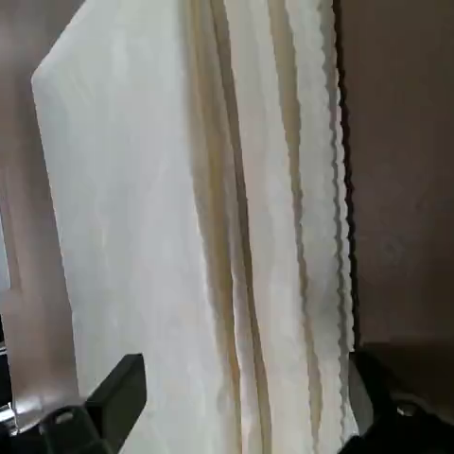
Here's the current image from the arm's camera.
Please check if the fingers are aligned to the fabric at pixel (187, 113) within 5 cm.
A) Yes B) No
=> B)
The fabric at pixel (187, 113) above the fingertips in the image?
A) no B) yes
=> B)
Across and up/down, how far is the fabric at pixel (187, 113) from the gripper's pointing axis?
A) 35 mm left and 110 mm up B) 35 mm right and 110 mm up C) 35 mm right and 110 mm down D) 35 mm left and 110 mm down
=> A)
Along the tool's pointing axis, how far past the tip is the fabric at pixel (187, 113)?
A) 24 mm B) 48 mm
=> B)
